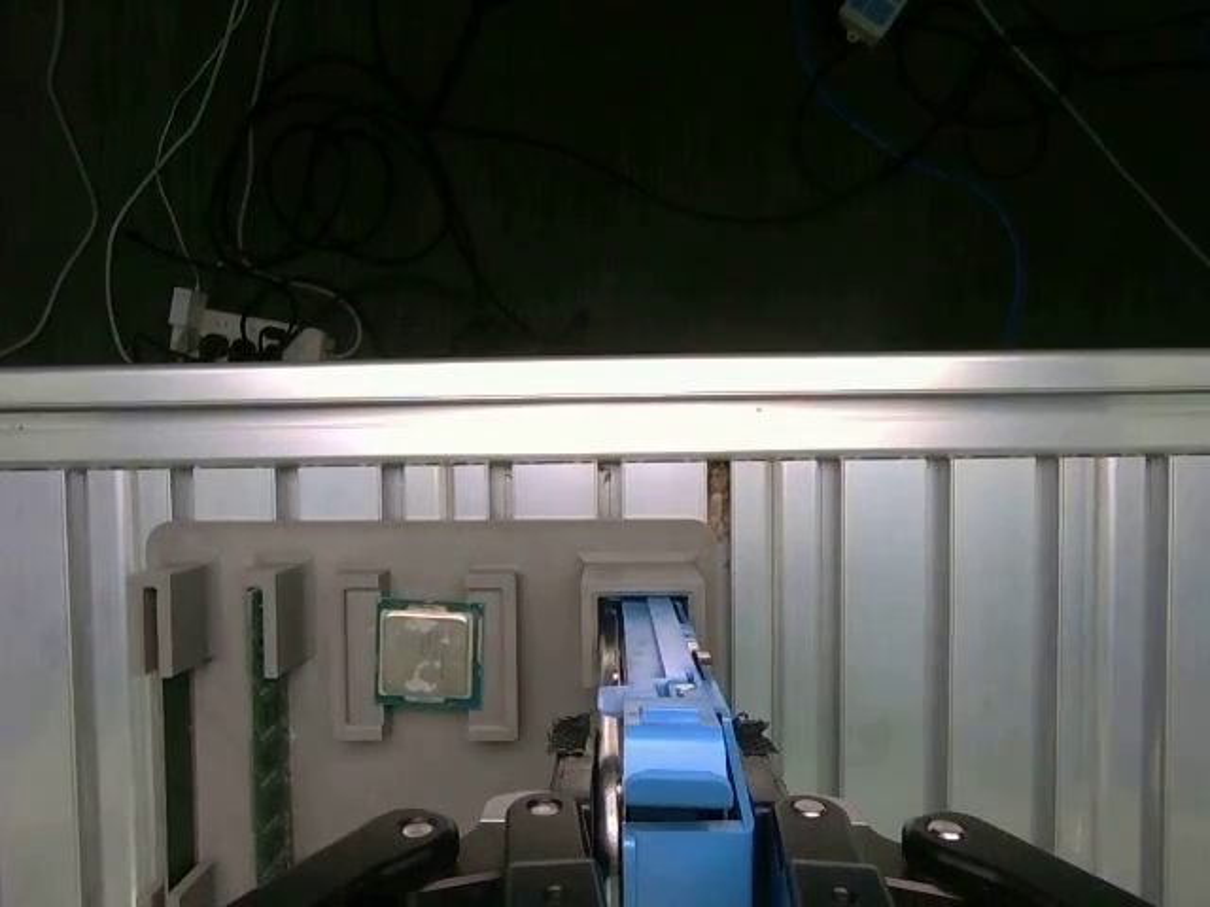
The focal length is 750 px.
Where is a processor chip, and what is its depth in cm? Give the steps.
Pixel: (424, 652)
Opposite edges: (376, 652), (480, 655)
Span in pixels = √((480 − 376)² + (655 − 652)²) = 104 px
Actual span ≈ 3.6 cm
Depth = focal length × actual span ÷ span in pixels = 750 × 3.6 ÷ 104 = 26.0 cm
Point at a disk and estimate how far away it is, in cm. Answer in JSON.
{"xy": [662, 730], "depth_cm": 12.8}
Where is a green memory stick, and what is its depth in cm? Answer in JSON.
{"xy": [273, 756], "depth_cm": 25.6}
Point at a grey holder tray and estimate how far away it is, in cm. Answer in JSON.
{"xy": [549, 565], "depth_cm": 26.5}
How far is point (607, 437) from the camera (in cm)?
27.1
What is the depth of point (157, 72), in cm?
109.3
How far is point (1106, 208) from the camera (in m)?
1.063
